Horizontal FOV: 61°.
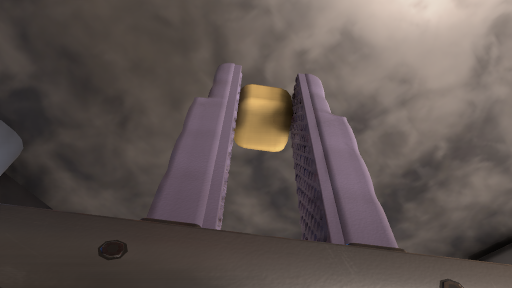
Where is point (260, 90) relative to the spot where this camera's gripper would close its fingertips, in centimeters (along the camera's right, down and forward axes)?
(-0.3, 0.0, -0.6)

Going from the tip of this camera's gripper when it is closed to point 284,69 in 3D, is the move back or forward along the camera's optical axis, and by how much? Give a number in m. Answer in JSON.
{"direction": "forward", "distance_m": 0.107}

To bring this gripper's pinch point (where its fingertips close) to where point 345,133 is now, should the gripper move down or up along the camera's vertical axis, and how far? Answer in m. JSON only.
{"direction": "down", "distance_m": 0.021}

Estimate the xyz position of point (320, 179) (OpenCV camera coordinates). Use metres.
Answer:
(0.018, 0.010, 0.121)

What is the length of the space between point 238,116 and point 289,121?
2.3 centimetres

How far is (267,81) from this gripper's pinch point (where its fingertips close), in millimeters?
114

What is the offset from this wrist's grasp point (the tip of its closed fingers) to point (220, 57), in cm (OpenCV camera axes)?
(-3.0, -3.7, 10.3)

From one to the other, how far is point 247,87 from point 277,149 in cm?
3.2

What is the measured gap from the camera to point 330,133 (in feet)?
0.480

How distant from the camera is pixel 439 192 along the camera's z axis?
14.54 inches

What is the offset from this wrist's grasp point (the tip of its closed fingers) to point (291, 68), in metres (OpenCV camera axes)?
(0.021, -0.030, 0.107)

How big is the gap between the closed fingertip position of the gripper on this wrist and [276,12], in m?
0.108

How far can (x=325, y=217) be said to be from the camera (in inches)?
4.20

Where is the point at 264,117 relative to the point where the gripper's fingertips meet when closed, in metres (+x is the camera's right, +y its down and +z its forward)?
(-0.001, 0.013, -0.015)

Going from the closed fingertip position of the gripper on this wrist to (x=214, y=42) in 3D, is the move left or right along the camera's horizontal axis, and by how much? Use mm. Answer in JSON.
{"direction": "left", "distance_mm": 34}

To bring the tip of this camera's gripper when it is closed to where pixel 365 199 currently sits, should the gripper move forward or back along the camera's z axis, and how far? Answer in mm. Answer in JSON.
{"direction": "back", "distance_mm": 92}

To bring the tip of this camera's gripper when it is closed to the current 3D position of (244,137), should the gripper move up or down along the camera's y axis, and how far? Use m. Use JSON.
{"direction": "down", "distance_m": 0.022}

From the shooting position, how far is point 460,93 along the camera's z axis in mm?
323

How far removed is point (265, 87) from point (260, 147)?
2.9cm

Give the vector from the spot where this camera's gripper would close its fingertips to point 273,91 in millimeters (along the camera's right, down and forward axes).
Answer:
(3, 0, -5)
